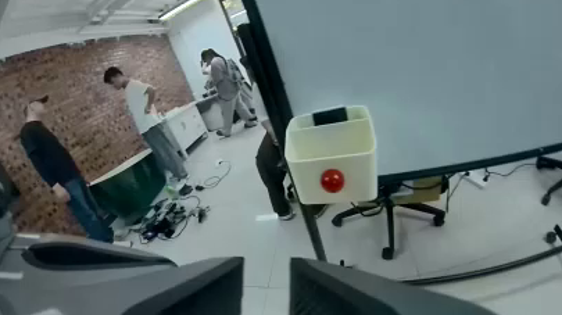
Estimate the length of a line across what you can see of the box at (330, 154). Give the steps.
True size ≈ 14.0 cm
Edges: (329, 110), (332, 205)
Size in pixels = sqrt((332 - 329)^2 + (205 - 110)^2) = 95 px
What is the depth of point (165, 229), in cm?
180.2
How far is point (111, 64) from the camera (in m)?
2.452
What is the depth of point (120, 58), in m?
2.576
